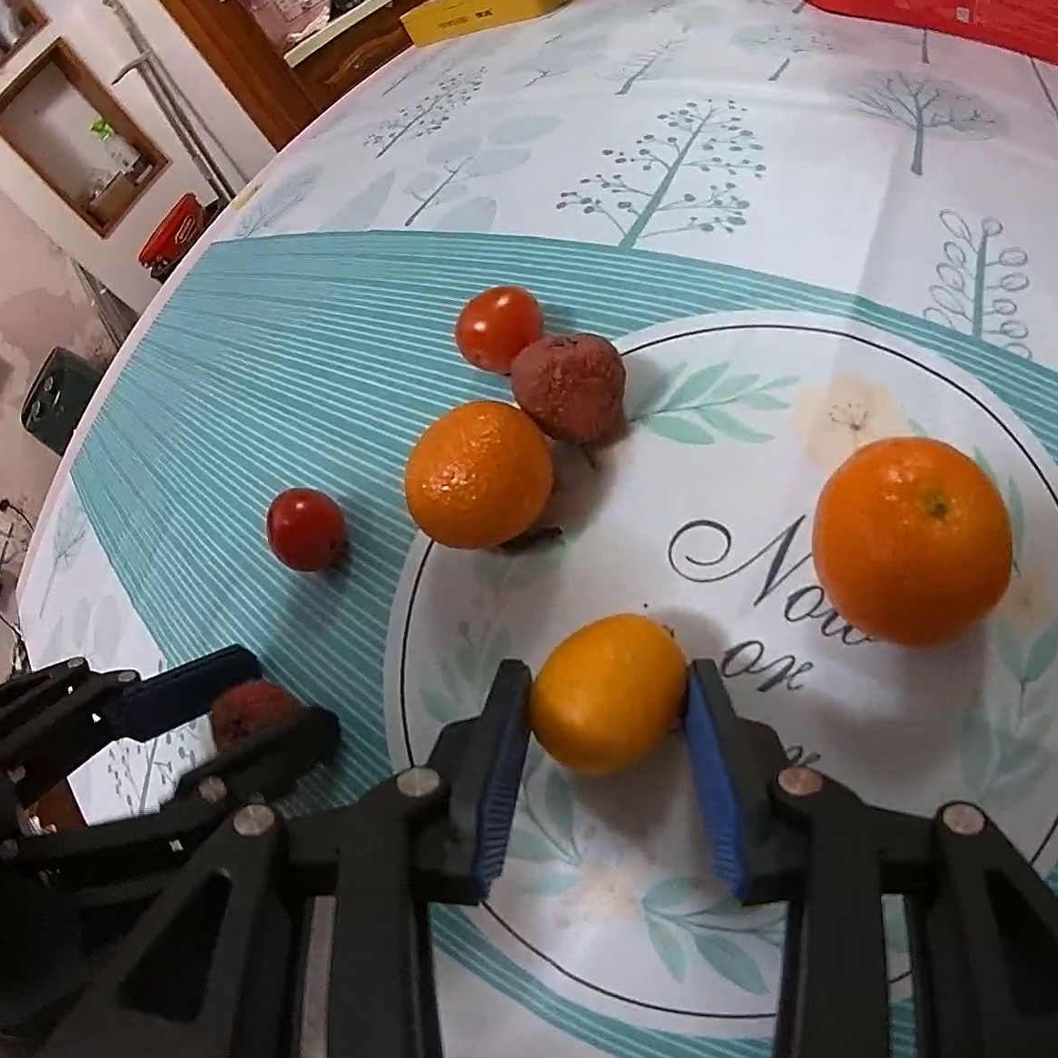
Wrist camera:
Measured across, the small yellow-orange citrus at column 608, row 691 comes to 3.5 centimetres.
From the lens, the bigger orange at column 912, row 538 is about 9.3 centimetres away.
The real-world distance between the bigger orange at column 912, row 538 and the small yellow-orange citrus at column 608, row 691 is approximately 6.5 centimetres.
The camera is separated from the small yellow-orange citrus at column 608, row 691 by 10.4 centimetres.
